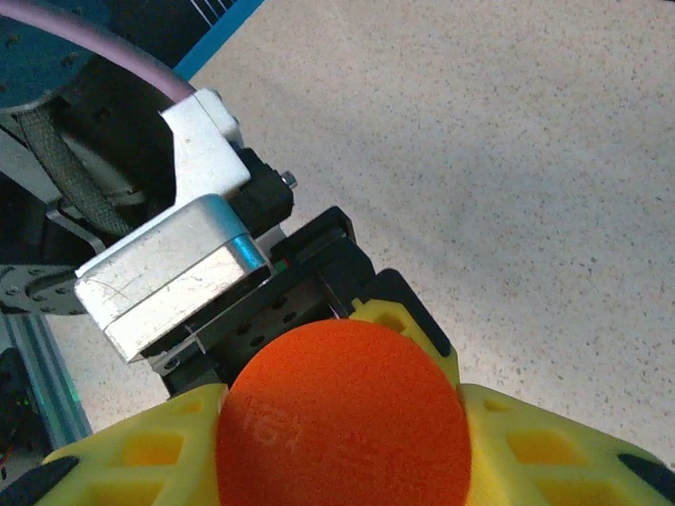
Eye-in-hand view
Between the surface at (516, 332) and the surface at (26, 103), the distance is 326 millimeters.
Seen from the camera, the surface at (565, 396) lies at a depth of 294 millimeters.
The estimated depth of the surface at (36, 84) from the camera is 134 millimeters.
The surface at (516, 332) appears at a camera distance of 323 millimeters.
